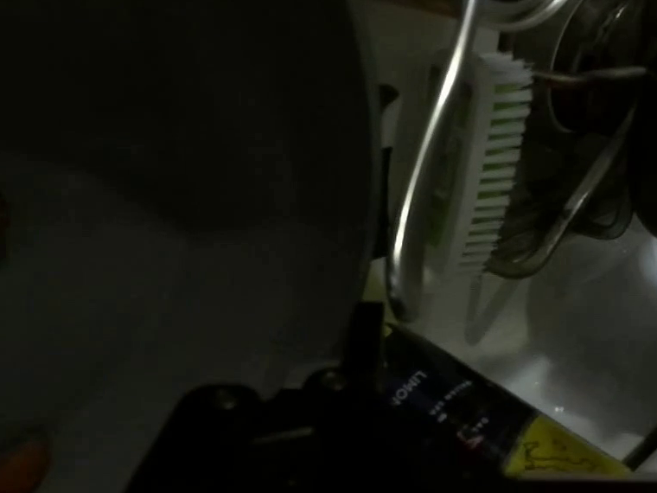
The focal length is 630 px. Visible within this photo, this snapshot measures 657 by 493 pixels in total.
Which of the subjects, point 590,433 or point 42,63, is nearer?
point 42,63

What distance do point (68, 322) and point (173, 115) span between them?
0.184ft

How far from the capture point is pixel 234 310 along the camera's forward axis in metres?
0.17

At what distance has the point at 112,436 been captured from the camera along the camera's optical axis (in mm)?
165

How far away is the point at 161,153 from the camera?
0.15 m

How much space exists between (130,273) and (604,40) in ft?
0.90

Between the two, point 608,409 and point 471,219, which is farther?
point 608,409

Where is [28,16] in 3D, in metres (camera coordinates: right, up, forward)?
(-0.056, 0.043, 0.130)

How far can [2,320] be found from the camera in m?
0.15

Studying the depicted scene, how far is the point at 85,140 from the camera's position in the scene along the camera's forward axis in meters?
0.15

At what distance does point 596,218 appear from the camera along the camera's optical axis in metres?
0.36

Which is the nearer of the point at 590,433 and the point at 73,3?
the point at 73,3

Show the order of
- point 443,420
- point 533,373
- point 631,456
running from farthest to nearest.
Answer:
point 533,373 > point 631,456 > point 443,420

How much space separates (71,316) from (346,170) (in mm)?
74

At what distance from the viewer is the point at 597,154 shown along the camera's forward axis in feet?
1.07

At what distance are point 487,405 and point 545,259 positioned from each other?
13.7cm

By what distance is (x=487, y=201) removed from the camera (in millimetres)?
253

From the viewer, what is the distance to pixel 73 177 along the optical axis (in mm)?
150

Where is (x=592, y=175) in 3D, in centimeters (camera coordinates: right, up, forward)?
(13.8, 3.8, 31.9)

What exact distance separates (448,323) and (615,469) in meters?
0.16

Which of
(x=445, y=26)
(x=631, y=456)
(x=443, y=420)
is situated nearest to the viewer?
(x=443, y=420)

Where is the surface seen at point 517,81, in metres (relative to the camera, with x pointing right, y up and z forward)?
(0.071, 0.062, 0.233)

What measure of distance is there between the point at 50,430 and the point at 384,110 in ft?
0.47
